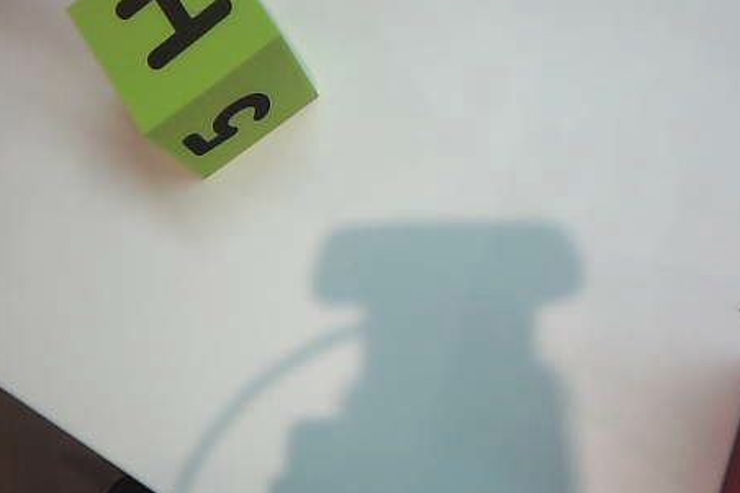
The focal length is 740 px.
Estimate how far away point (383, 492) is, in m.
0.251
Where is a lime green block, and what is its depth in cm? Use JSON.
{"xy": [194, 54], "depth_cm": 22.3}
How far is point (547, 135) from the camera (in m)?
0.246
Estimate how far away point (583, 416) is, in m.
0.238
